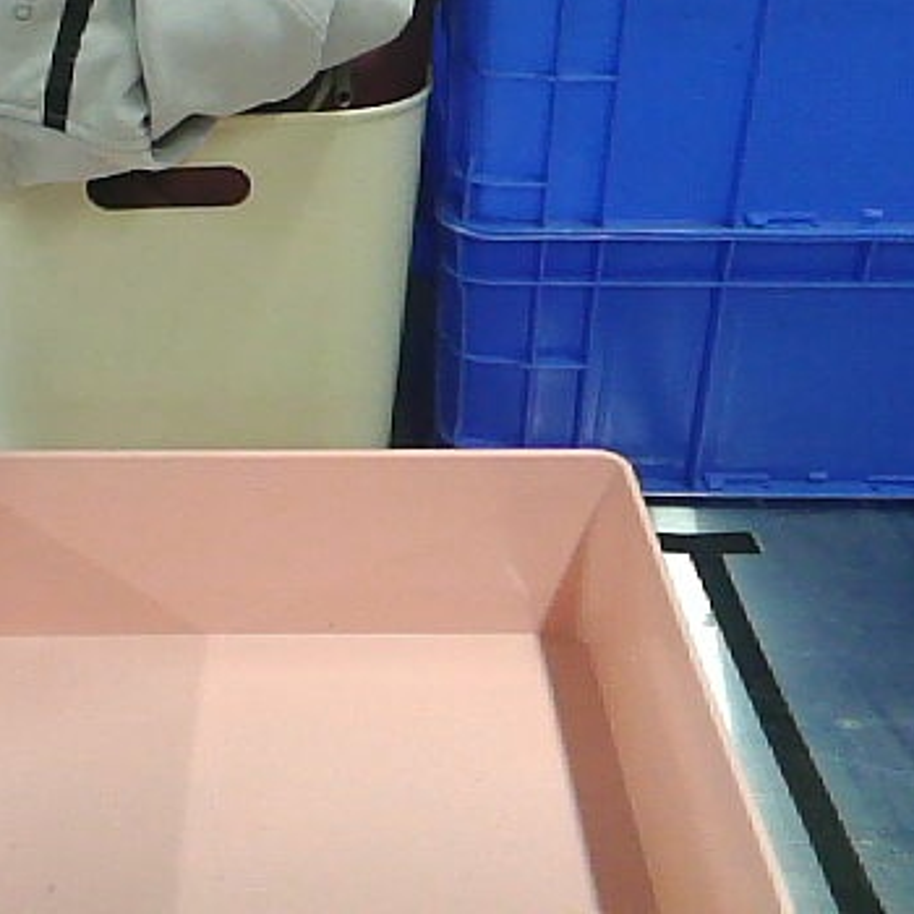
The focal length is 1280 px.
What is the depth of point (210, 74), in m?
0.505
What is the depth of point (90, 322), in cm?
63.9
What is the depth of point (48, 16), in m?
0.485
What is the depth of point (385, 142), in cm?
61.5
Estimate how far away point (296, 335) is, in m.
0.652
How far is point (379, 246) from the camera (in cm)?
64.1
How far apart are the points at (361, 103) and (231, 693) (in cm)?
28.3
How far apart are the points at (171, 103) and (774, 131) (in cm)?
30.4
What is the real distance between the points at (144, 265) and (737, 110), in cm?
29.5
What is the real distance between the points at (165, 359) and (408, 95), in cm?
18.0
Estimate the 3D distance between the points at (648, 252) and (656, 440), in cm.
11.6
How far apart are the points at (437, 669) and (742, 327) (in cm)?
23.9
